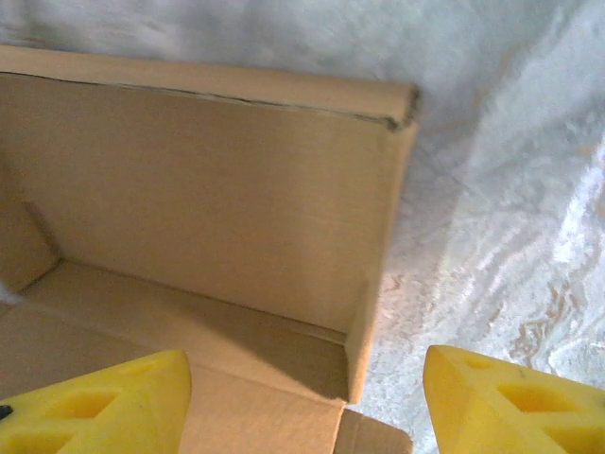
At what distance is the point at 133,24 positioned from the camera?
0.462 feet

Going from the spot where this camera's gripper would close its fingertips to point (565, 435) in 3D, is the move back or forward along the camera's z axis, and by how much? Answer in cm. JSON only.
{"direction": "back", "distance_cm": 3.4}

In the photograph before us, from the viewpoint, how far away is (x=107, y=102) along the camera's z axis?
16.7 cm

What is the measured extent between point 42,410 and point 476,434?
7.9cm

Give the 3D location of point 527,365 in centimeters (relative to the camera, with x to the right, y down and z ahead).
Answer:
(11.2, 6.9, 18.3)

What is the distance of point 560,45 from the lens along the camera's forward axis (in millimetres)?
106

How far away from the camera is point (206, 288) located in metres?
0.227

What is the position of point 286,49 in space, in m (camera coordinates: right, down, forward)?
(-0.006, -0.063, 0.129)

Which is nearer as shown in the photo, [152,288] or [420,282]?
[420,282]

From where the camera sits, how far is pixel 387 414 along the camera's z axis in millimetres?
249

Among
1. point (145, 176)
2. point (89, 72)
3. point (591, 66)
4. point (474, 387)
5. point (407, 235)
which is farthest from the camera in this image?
point (145, 176)

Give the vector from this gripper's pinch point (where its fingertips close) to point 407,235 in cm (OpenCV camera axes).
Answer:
(4.4, -3.2, 6.6)

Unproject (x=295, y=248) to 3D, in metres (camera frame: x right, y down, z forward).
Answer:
(-0.004, 0.010, 0.184)

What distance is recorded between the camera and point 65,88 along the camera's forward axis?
17.0cm

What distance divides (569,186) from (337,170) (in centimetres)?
8.3

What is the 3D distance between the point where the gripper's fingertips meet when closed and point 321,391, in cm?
10.5

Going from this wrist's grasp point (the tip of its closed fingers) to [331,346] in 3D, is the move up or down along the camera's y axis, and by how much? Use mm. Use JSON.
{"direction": "down", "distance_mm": 31}

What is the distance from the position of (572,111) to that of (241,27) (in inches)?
4.42

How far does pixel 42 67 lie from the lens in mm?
131

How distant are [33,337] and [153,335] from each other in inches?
2.70

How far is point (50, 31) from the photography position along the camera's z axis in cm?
15.4

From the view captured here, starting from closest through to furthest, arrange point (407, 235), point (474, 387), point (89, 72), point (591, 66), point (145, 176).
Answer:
point (474, 387) → point (591, 66) → point (89, 72) → point (407, 235) → point (145, 176)

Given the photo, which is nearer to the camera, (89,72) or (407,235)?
(89,72)

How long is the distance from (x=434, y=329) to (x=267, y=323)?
0.092 metres

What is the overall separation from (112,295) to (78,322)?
0.077 feet

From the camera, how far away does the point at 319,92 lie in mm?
115

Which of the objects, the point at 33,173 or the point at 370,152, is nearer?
the point at 370,152
